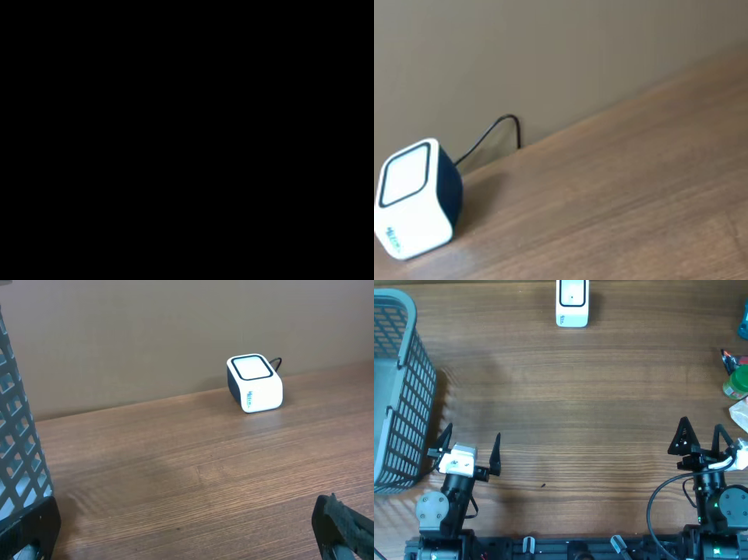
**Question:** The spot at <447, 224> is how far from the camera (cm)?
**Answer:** about 52.3 cm

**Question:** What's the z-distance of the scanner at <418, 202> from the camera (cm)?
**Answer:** about 51.8 cm

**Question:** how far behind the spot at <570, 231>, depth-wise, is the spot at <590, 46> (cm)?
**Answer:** about 16.2 cm

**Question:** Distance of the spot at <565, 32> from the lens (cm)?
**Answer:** about 59.5 cm

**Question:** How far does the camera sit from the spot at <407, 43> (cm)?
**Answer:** about 59.8 cm

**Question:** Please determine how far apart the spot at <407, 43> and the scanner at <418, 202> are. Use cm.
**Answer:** about 21.6 cm

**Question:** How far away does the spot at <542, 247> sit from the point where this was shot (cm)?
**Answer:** about 44.0 cm

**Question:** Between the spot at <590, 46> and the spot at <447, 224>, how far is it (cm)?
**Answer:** about 28.6 cm

